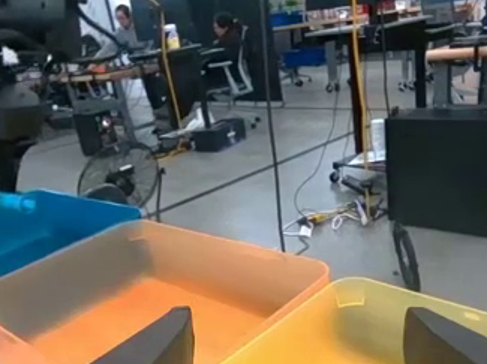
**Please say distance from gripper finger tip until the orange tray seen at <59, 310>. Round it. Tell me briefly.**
Looks like 41 cm.

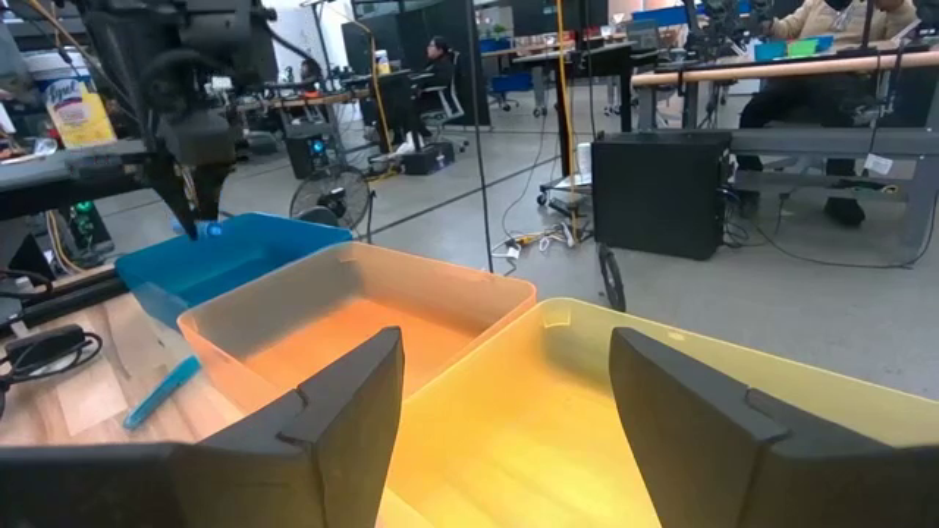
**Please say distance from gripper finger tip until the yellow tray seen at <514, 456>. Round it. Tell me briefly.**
Looks like 21 cm.

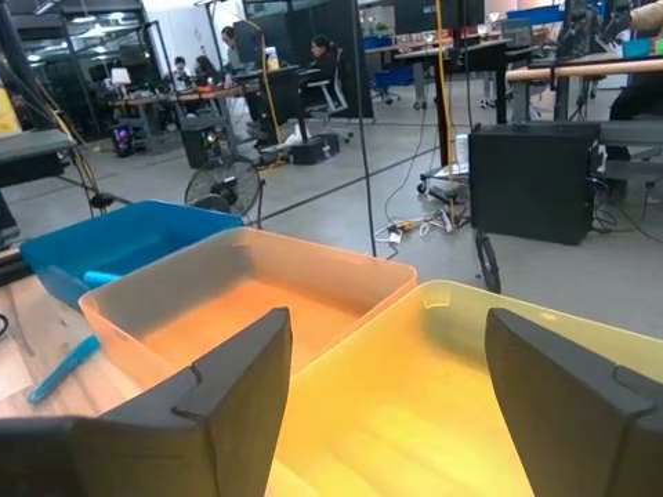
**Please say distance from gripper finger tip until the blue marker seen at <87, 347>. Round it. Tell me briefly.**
Looks like 43 cm.

